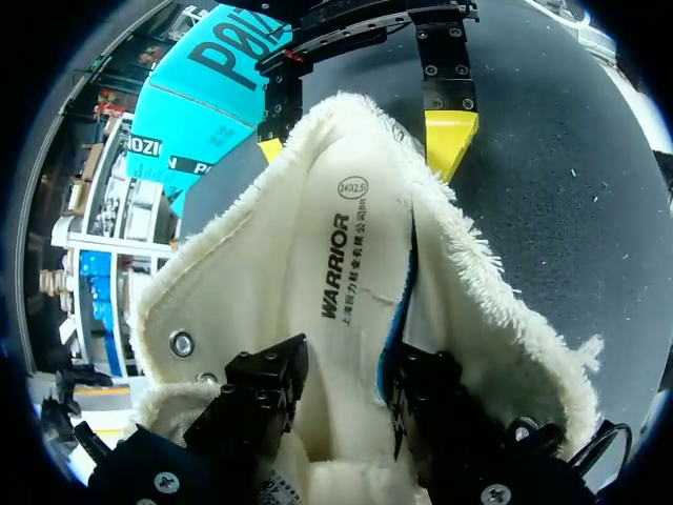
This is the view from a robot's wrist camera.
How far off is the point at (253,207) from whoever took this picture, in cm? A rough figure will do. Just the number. 10
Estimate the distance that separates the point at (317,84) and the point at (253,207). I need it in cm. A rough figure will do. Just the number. 15
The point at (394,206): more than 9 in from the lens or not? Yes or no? no
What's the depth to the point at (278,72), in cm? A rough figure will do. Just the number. 11
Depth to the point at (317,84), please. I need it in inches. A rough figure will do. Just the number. 6
